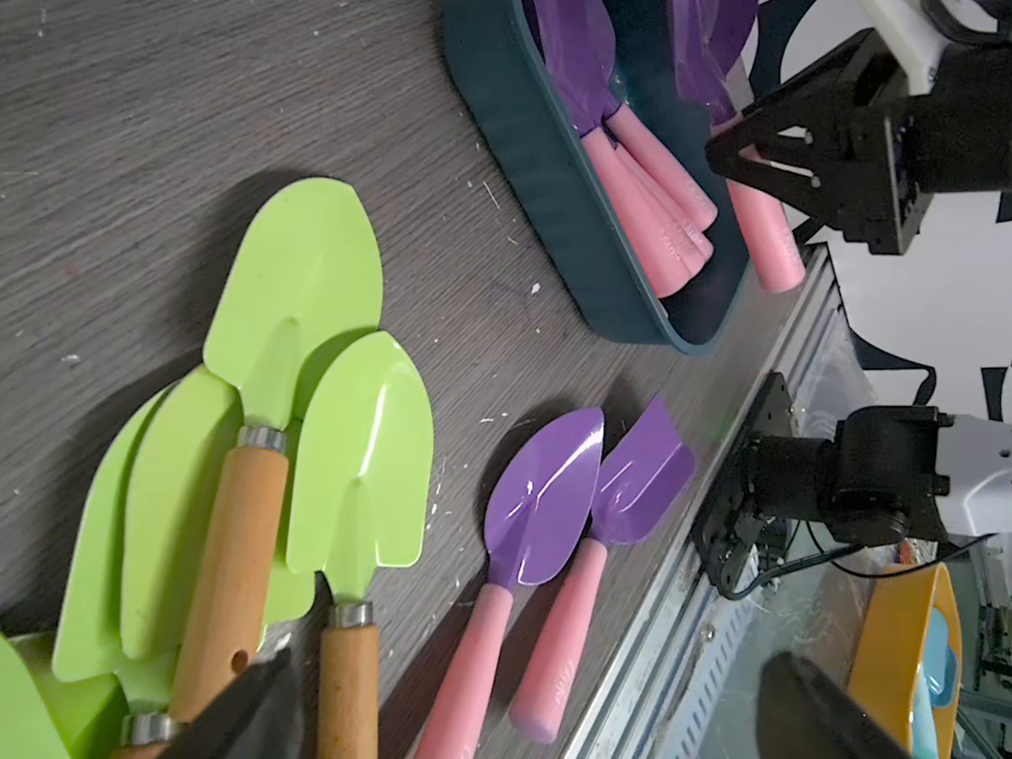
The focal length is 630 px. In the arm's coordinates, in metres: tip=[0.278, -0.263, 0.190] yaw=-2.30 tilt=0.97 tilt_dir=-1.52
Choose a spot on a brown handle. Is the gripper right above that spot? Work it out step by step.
Brown handle: at (223, 635)
Going straight down, the gripper lands at: (173, 565)
Offset right in the image ~ 0.009 m
Offset up in the image ~ -0.017 m
Image right, in the arm's axes = (cos(yaw), sin(yaw)) = (cos(-2.30), sin(-2.30)) = (-0.666, -0.746)
Image up, in the arm's axes = (-sin(yaw), cos(yaw)) = (0.746, -0.666)
Move = offset right * image right + offset up * image up = 0.009 * (-0.666, -0.746) + (-0.017) * (0.746, -0.666) = (-0.019, 0.005) m
Goal = tip + move = (0.278, -0.263) + (-0.019, 0.005) = (0.259, -0.258) m
Distance to move = sqrt((-0.019)**2 + 0.005**2) = 0.01965 m
Lined up (within 0.02 m)? 0.01965 < 0.02, so yes
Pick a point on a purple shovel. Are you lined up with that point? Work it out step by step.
Purple shovel: at (541, 499)
Going straight down, the gripper lands at: (173, 565)
Offset right in the image ~ 0.186 m
Offset up in the image ~ 0.008 m
Image right, in the arm's axes = (cos(yaw), sin(yaw)) = (cos(-2.30), sin(-2.30)) = (-0.666, -0.746)
Image up, in the arm's axes = (-sin(yaw), cos(yaw)) = (0.746, -0.666)
Move = offset right * image right + offset up * image up = 0.186 * (-0.666, -0.746) + 0.008 * (0.746, -0.666) = (-0.118, -0.144) m
Goal = tip + move = (0.278, -0.263) + (-0.118, -0.144) = (0.160, -0.407) m
Distance to move = sqrt((-0.118)**2 + (-0.144)**2) = 0.186 m
Lined up (within 0.02 m)? 0.186 >= 0.02, so no
